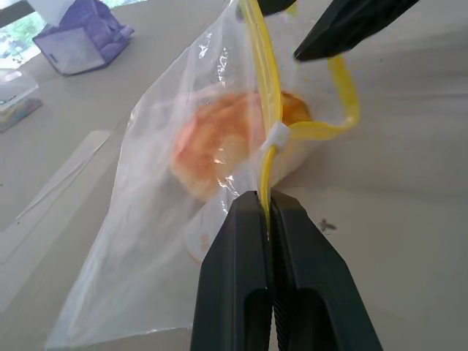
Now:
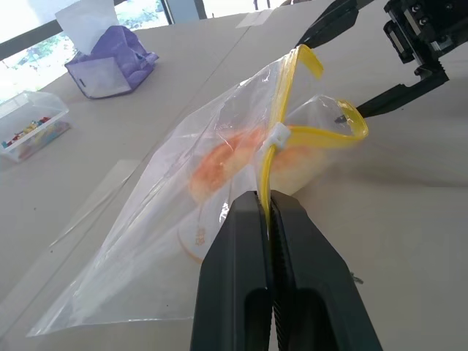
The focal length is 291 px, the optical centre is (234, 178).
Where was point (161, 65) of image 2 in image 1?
[137, 39]
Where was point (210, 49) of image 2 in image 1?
[187, 20]
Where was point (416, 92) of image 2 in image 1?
moved
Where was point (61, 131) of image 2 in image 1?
[32, 108]
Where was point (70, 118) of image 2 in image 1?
[41, 95]
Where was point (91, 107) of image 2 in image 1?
[65, 84]
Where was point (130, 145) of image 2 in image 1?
[103, 117]
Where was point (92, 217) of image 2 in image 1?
[61, 188]
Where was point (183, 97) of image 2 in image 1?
[159, 67]
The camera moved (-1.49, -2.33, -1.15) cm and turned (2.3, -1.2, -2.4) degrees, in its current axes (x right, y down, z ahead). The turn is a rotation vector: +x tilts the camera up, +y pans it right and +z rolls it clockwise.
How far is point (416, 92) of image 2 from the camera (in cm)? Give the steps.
In image 1: it moved, so can't triangulate
Estimated depth ≈ 19.3 cm
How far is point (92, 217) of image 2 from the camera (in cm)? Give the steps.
In image 1: (61, 188)
Lens distortion: small
Corrected for the turn = (61, 188) rotated by (-2.3, 1.2, 2.4) degrees = (68, 192)
Disparity in y = 192 − 217 = -25 px
Pixels from centre = 192 − 178 = 14 px
Depth = (focal length × move down − pixels from centre × move ahead) / disparity = (291 × (-2.33) − 14 × (-1.15)) / (-25) = (-678.03 − (-16.1)) / (-25) = -661.93 / (-25) = 26.5 cm
